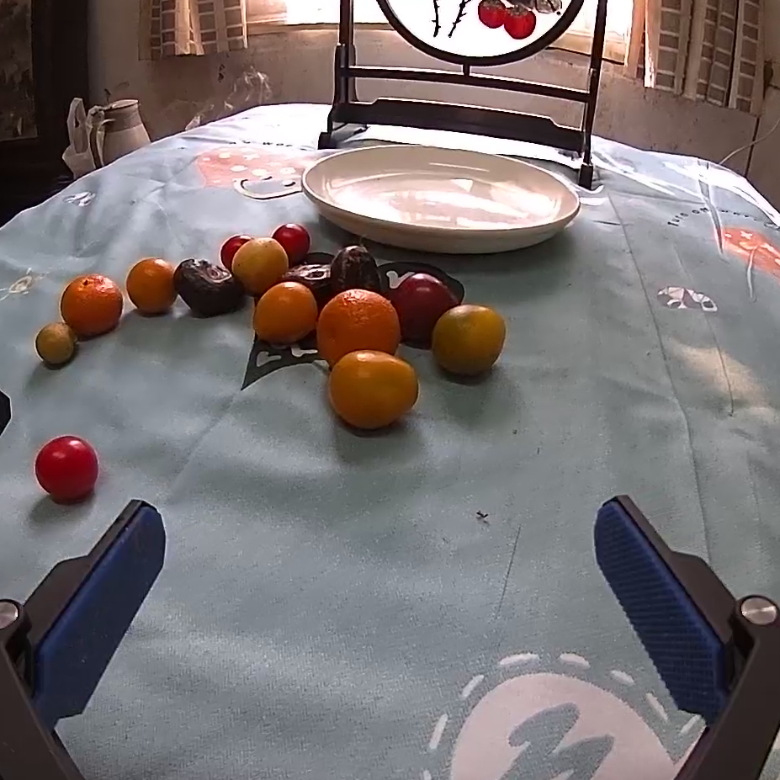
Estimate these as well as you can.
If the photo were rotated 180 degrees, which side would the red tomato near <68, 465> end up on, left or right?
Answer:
Right
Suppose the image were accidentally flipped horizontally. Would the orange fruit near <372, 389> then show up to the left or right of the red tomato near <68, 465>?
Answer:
Left
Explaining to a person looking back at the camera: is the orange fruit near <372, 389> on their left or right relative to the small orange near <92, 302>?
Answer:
Left
